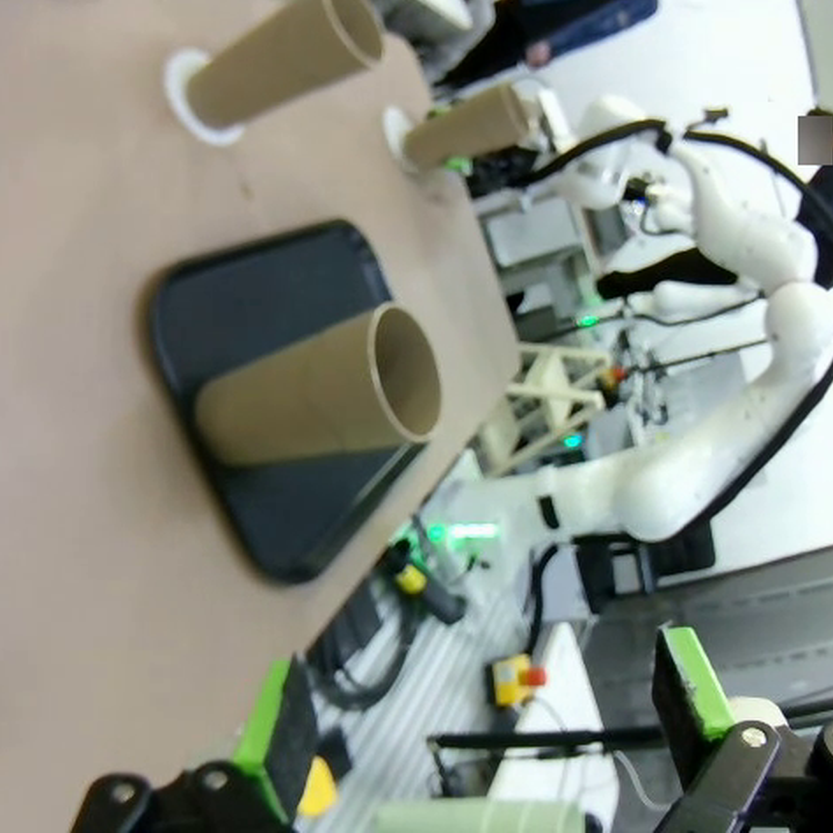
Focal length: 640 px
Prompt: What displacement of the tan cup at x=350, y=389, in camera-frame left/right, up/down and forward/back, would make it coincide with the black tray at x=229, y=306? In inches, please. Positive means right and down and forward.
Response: -4.4, -2.8, +4.8

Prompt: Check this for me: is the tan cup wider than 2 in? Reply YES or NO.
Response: YES

